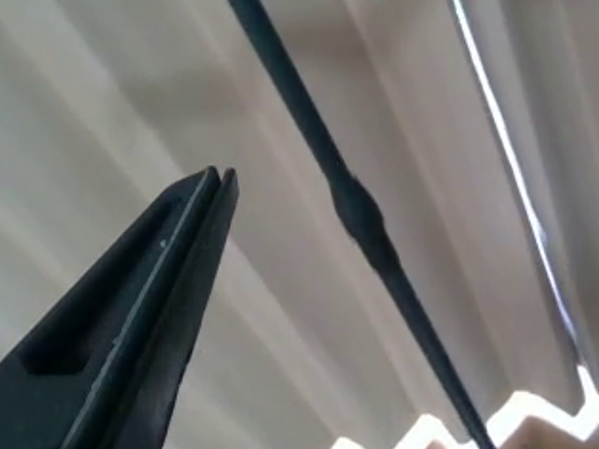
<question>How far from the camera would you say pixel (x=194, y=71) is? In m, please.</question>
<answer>0.668</answer>
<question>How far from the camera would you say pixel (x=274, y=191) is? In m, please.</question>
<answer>0.765</answer>
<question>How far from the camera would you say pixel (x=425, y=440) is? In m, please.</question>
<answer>1.104</answer>
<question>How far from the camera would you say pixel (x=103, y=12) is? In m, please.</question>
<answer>0.636</answer>
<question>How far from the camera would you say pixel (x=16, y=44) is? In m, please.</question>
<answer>0.672</answer>
